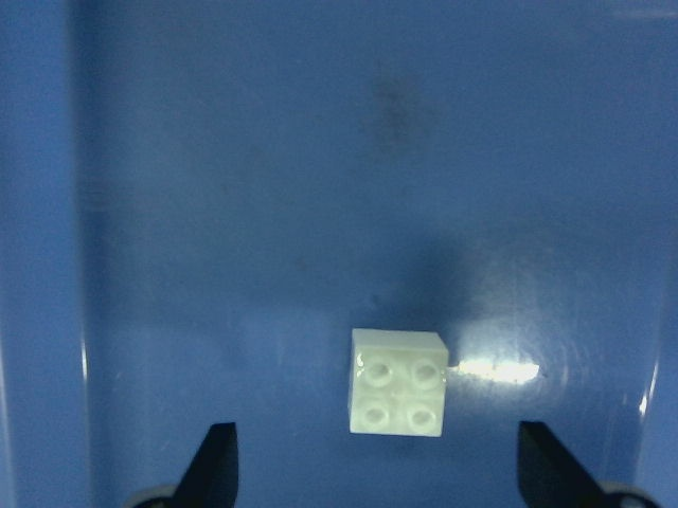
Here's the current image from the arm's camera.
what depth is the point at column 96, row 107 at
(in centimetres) 17.1cm.
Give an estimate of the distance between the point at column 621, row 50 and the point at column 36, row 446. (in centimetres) 24.6cm.
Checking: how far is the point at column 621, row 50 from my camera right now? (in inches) 6.7in.
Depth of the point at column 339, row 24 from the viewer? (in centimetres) 16.7cm.
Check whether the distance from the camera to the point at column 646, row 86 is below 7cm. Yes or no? No.
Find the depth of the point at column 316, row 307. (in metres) 0.184m.
